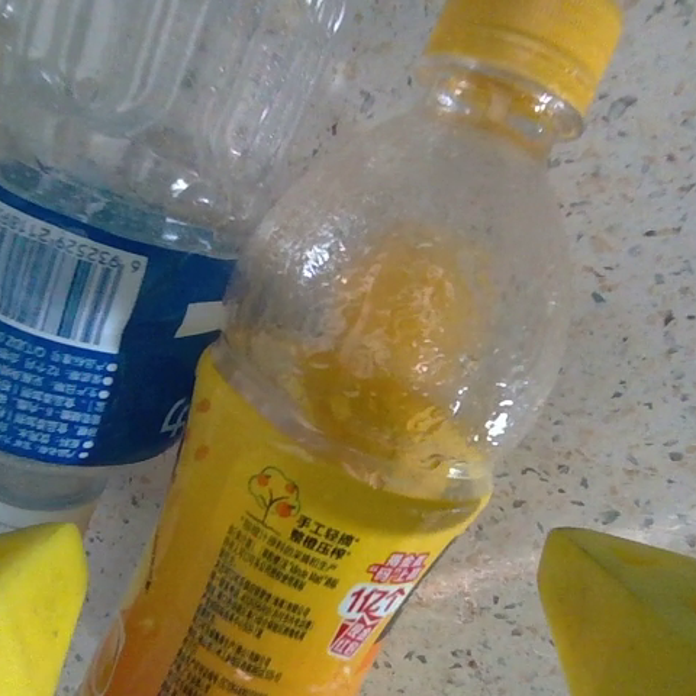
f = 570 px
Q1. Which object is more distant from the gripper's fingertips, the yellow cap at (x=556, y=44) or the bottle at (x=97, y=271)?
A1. yellow cap

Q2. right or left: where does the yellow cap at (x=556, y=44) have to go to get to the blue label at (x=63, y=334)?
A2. left

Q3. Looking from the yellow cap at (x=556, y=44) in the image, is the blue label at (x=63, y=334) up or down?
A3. down

